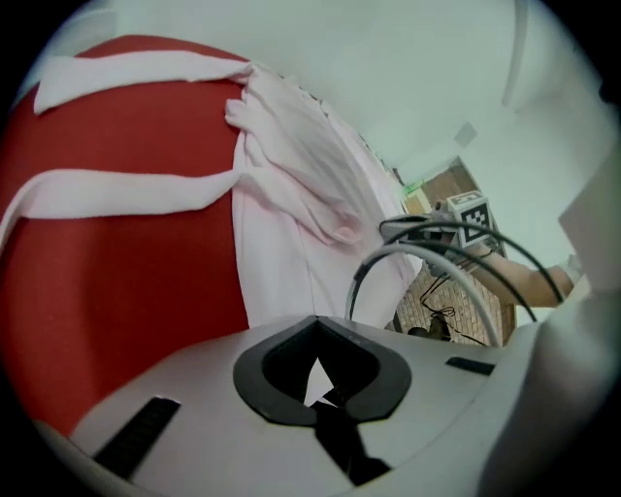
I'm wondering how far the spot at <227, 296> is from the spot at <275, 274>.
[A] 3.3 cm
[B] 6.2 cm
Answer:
[A]
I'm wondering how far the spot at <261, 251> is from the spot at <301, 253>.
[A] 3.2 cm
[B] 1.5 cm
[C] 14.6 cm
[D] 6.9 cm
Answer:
[A]
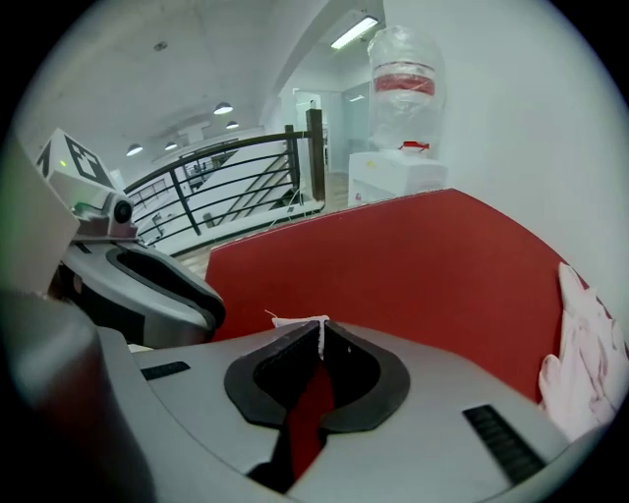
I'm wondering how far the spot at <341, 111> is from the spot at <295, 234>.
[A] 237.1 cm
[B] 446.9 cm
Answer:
[B]
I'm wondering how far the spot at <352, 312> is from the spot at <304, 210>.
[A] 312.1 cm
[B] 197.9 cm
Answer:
[B]
